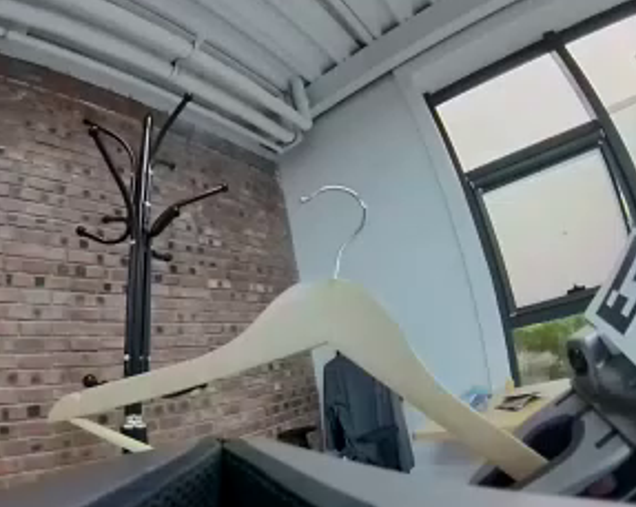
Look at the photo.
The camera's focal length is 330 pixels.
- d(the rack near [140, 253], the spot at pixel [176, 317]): 89 centimetres
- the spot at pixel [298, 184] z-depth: 251 centimetres
